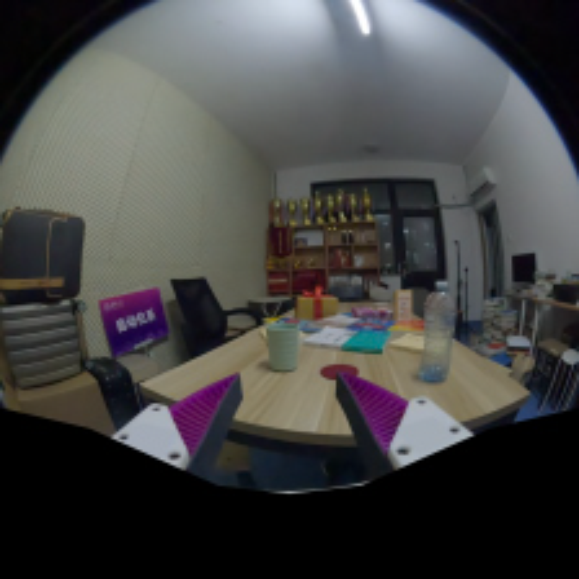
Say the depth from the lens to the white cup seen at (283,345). About 0.512 metres
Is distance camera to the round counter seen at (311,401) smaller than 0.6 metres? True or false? True
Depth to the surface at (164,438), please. About 0.064 metres
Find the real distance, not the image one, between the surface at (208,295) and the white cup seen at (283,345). About 1.581 metres
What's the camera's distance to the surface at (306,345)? About 0.746 metres
